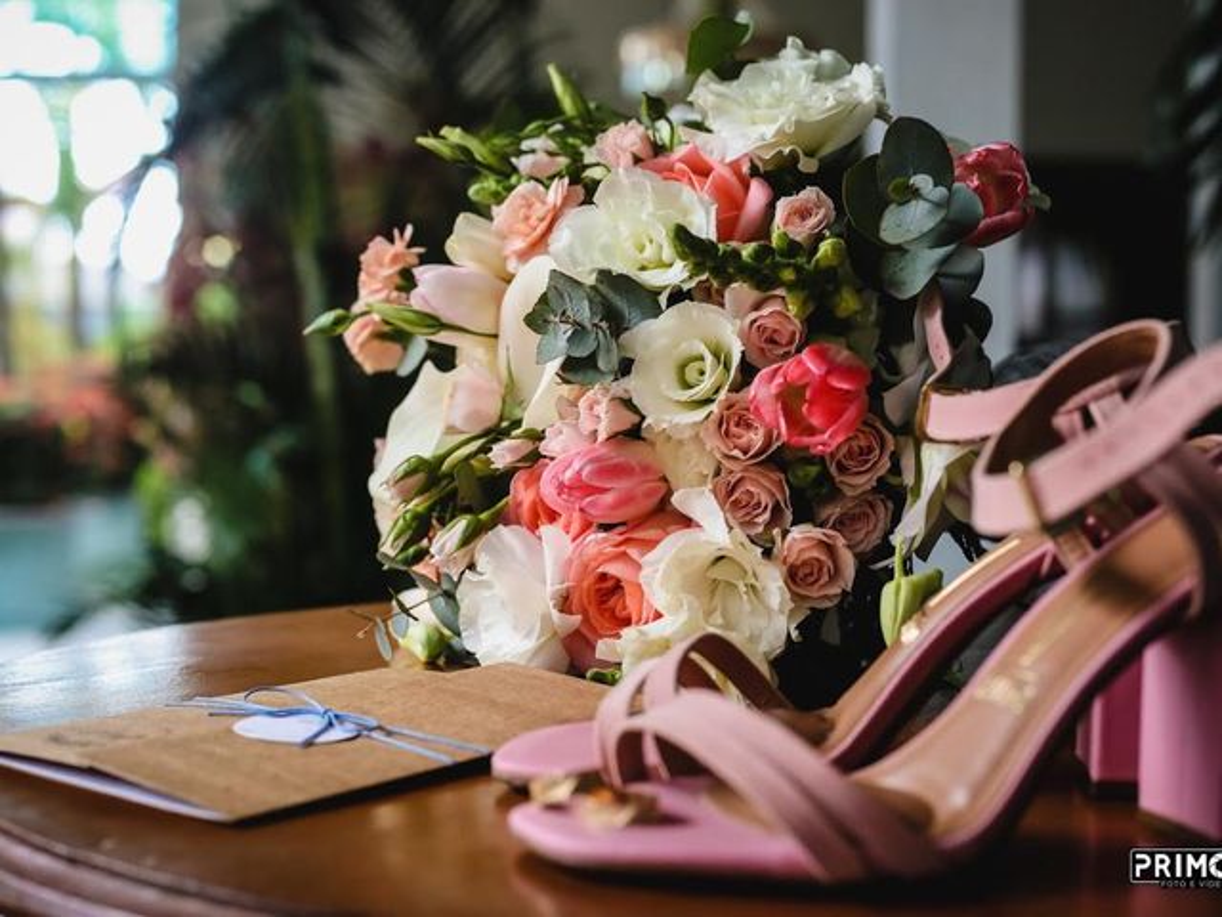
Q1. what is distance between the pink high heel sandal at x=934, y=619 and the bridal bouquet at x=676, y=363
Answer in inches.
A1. 5.8 in

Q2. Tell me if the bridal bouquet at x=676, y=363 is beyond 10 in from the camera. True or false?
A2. true

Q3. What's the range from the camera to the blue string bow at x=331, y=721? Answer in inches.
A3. 27.1 in

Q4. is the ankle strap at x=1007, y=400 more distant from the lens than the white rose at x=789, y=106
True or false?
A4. false

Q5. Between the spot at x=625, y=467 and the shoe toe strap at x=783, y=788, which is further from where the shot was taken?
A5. the spot at x=625, y=467

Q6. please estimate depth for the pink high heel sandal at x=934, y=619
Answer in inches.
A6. 25.4 in

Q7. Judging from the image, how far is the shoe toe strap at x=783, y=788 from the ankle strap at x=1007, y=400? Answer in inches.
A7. 5.8 in

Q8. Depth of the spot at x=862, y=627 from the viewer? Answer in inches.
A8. 30.0 in

